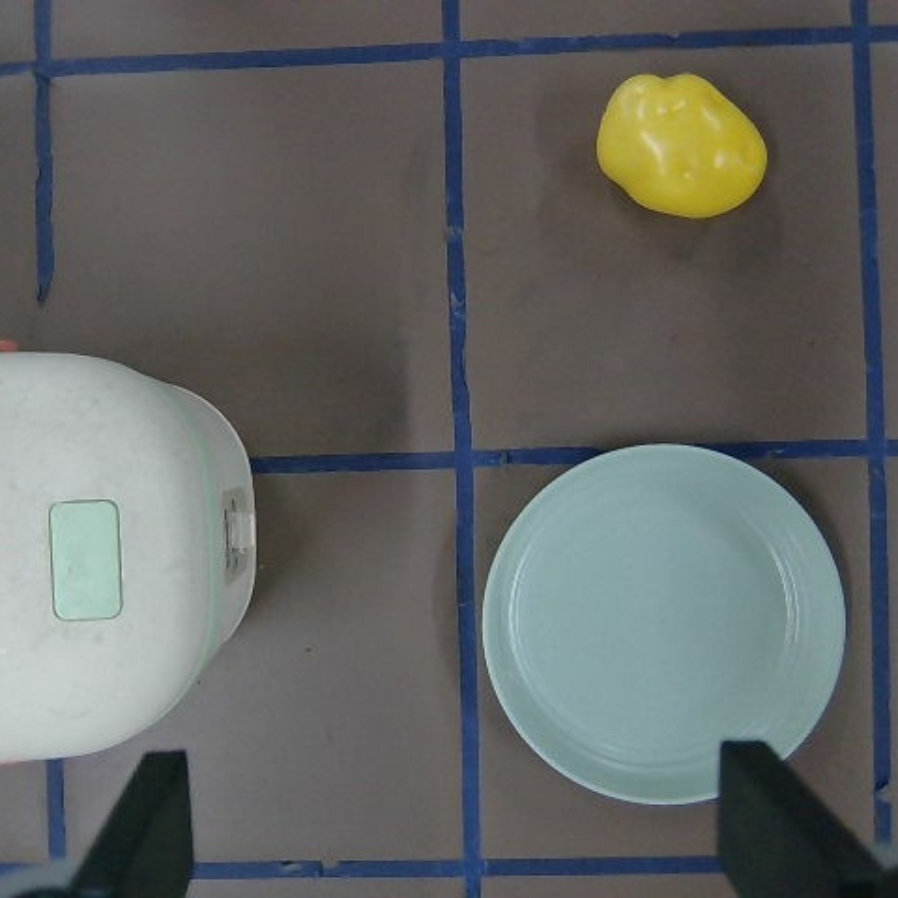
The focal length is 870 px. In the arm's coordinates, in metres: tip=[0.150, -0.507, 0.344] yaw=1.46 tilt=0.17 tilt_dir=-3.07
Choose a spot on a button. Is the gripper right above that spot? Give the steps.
Button: at (86, 541)
Spot straight below the gripper: (427, 582)
Error right in the picture ≈ -0.129 m
Error up in the picture ≈ 0.035 m
Picture right, in the arm's axes = (cos(yaw), sin(yaw)) = (cos(1.46), sin(1.46)) = (0.111, 0.994)
Picture up, in the arm's axes = (-sin(yaw), cos(yaw)) = (-0.994, 0.111)
Move = error right × picture right + error up × picture up = -0.129 × (0.111, 0.994) + 0.035 × (-0.994, 0.111) = (-0.049, -0.124) m
New position = tip + move = (0.150, -0.507) + (-0.049, -0.124) = (0.101, -0.631) m
Length of the move = √((-0.049)² + (-0.124)²) = 0.133 m
Lined up (within 0.02 m)? 0.133 ≥ 0.02, so no
